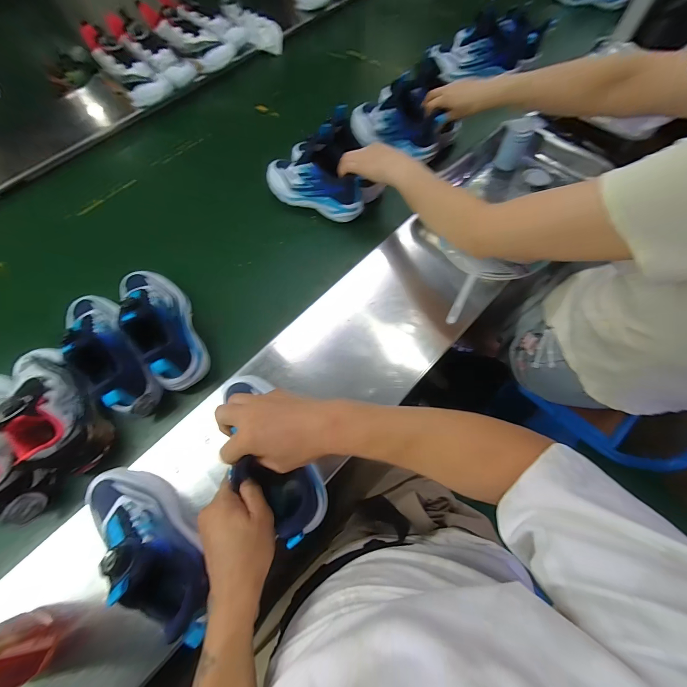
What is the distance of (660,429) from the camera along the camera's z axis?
830 mm

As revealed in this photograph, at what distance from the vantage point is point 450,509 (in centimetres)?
48.0

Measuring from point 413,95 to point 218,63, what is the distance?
0.620 metres

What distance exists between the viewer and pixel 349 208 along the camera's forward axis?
0.655m

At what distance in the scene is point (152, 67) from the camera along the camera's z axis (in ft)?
2.758

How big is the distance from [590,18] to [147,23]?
55.58 inches

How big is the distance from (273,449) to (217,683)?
0.203m

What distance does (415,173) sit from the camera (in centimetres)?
51.4

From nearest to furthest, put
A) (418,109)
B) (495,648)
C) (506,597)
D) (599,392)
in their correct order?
(495,648), (506,597), (599,392), (418,109)

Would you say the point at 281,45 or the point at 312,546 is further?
the point at 281,45

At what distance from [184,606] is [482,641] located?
30.0 centimetres

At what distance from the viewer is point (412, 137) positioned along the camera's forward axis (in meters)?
0.722

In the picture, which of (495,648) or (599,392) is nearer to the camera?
(495,648)

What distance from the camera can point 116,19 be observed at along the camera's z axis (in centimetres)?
82.1

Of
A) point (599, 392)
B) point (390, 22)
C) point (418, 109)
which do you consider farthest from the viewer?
point (390, 22)

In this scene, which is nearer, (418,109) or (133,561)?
(133,561)

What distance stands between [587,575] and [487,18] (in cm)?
115.2

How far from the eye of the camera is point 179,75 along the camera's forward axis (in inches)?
33.01

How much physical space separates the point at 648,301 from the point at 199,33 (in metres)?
1.231

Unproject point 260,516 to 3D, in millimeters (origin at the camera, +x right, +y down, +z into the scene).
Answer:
(-91, 192, 345)

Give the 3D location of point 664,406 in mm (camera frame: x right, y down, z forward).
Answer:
(479, 94, 465)

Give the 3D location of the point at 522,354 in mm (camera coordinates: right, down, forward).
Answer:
(370, 23, 643)

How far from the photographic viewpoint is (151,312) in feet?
1.592
